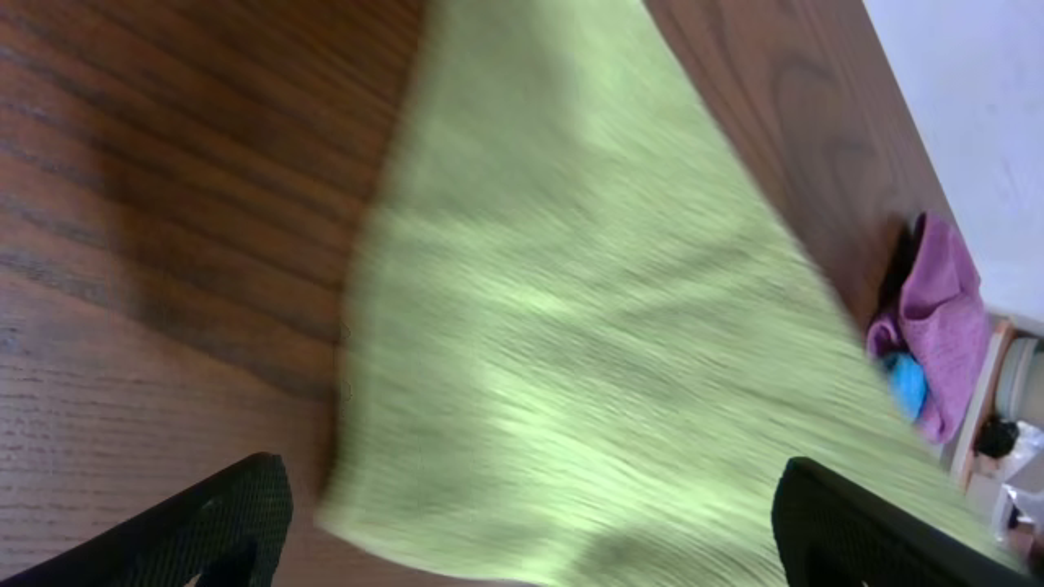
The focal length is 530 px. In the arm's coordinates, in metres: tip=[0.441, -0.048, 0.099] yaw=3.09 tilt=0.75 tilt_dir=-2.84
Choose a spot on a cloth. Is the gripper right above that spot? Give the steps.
Cloth: at (604, 359)
Spot straight below the gripper: (308, 341)
Offset right in the image ≈ 0.133 m
Offset up in the image ≈ -0.032 m
Image right, in the arm's axes = (cos(yaw), sin(yaw)) = (cos(3.09), sin(3.09)) = (-0.999, 0.052)
Image up, in the arm's axes = (-sin(yaw), cos(yaw)) = (-0.052, -0.999)
Move = offset right × image right + offset up × image up = 0.133 × (-0.999, 0.052) + (-0.032) × (-0.052, -0.999) = (-0.131, 0.039) m
Goal = tip + move = (0.441, -0.048) + (-0.131, 0.039) = (0.310, -0.009) m
Length of the move = √((-0.131)² + 0.039²) = 0.137 m
Lined up (within 0.02 m)? 0.137 ≥ 0.02, so no
